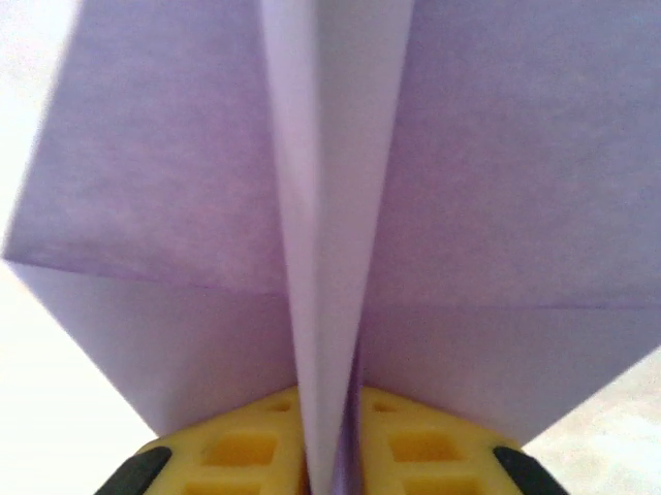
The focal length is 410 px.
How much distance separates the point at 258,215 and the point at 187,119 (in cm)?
1.7

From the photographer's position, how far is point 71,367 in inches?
3.82

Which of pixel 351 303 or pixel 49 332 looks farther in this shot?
pixel 49 332

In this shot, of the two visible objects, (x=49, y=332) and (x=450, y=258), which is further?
(x=49, y=332)

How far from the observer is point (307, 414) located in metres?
0.064

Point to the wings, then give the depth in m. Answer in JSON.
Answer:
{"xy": [496, 155], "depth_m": 0.060}

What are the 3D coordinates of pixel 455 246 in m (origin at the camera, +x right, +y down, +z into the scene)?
(0.020, -0.001, 0.064)

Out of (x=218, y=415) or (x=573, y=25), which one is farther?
(x=218, y=415)

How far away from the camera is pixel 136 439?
104 millimetres

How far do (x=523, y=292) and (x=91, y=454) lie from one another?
0.113 metres

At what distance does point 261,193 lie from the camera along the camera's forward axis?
0.061 meters

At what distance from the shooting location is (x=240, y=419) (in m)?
0.074

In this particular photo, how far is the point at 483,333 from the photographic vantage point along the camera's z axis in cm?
6.9

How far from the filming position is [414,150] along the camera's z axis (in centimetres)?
6.0

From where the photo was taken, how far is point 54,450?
0.106 meters

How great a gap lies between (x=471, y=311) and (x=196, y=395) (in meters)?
0.052

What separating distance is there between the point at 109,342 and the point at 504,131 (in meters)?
0.073

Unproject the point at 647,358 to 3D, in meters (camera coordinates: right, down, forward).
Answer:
(0.070, 0.024, 0.089)
